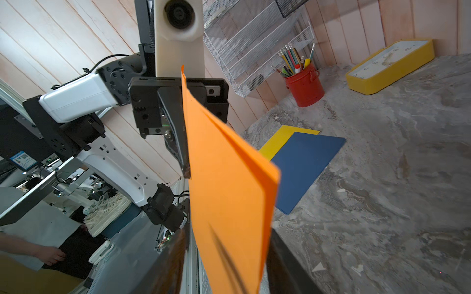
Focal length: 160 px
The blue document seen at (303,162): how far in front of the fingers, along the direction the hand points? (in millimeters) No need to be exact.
282

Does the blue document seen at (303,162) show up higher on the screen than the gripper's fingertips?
yes

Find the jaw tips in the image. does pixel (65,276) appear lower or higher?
lower

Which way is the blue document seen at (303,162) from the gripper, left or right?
right

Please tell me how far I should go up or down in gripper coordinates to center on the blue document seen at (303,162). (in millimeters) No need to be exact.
129 down

